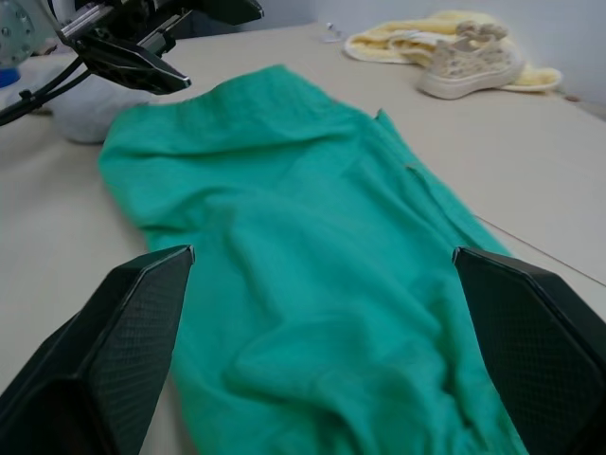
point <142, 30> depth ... 0.239 metres
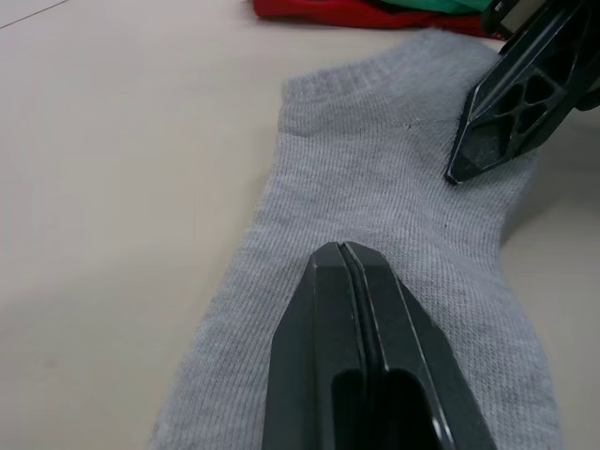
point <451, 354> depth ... 0.061 metres
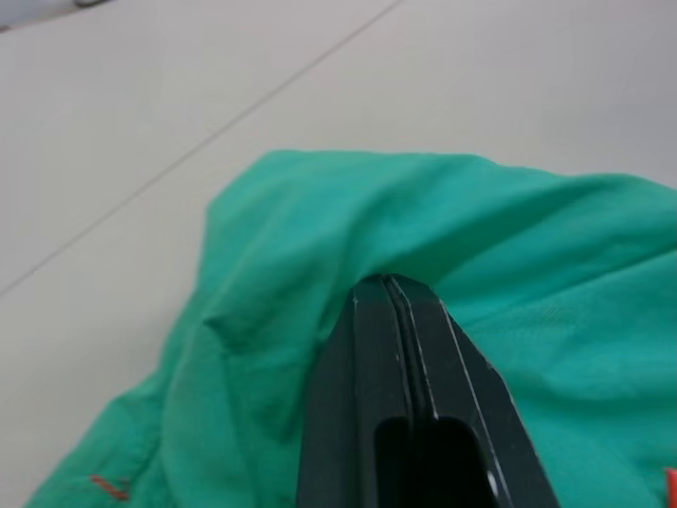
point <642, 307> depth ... 0.087 metres
